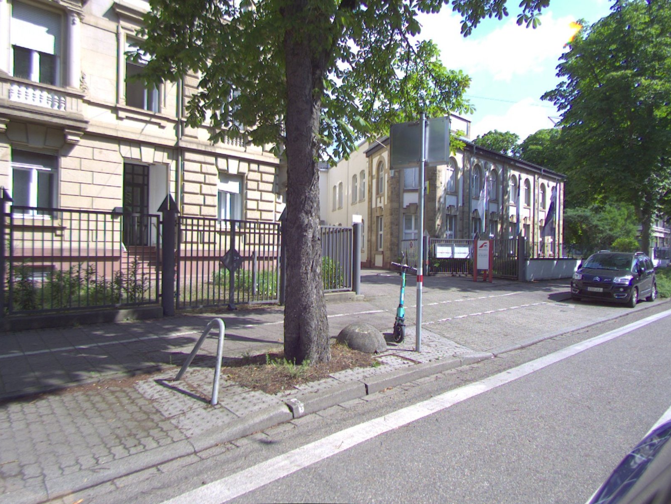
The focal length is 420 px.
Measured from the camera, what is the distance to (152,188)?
15280mm

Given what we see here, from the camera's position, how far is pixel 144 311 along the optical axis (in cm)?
768

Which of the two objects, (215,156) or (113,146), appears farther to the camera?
(215,156)

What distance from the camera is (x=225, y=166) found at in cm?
1518

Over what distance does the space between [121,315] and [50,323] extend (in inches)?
43.7

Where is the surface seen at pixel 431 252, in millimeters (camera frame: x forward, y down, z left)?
(21274, 25, -4791)

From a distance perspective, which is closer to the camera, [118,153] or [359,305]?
[359,305]

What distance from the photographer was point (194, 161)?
14.4m

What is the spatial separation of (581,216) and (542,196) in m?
9.92

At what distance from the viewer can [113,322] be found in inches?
283

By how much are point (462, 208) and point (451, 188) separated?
1.52 m

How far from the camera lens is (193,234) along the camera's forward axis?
1438cm

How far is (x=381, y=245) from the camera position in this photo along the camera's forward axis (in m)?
28.2

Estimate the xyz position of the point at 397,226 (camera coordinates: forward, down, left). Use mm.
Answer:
(25541, -1490, -3745)

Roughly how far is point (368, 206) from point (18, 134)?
22.0 meters

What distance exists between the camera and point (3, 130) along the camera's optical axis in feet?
34.6

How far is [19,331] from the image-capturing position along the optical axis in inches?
246

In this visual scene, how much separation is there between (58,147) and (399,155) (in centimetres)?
1030

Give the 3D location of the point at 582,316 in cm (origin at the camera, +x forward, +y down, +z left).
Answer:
(1072, 153, -606)

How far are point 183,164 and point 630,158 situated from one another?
1679 cm

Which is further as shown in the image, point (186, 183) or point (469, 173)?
point (469, 173)

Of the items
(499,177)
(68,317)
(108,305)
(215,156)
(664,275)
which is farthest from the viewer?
(499,177)

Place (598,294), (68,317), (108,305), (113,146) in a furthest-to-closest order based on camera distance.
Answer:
(598,294) > (113,146) > (108,305) > (68,317)
